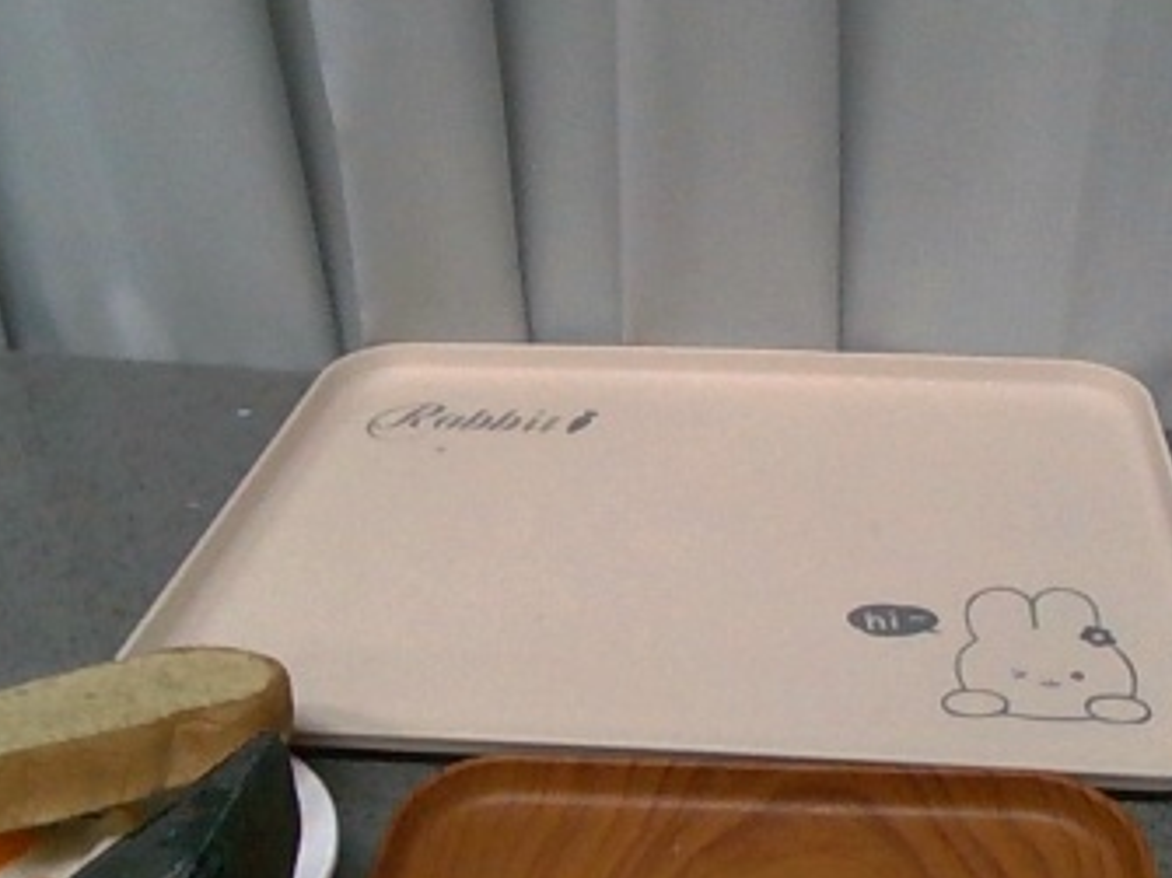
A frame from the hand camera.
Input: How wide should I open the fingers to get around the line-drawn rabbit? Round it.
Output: 6 cm
